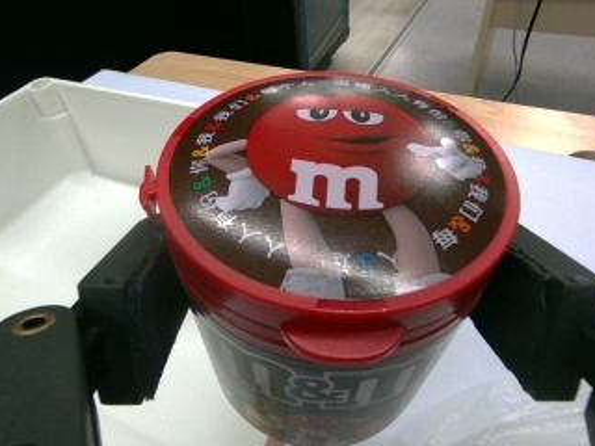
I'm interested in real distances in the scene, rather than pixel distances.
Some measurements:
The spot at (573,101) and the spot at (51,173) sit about 71.1 inches from each other.
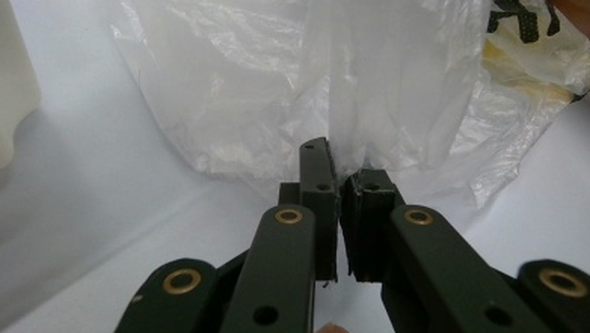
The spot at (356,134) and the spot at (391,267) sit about 1.5 inches from each other.
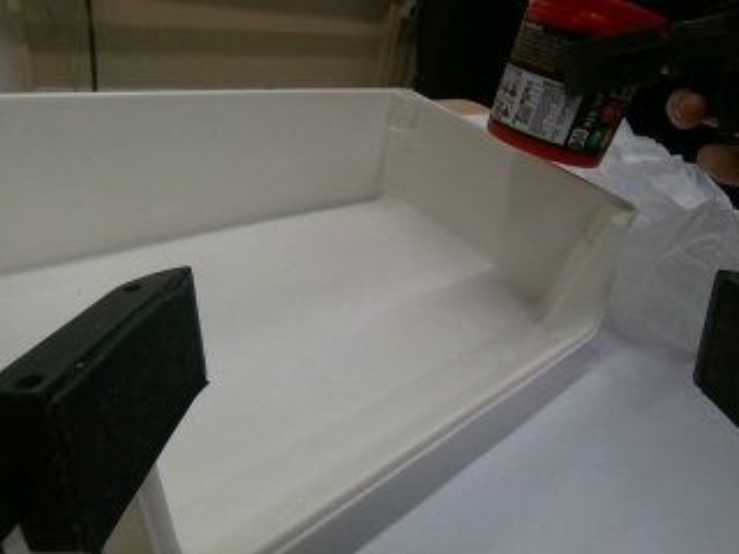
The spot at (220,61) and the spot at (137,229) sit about 57.9 inches from each other.
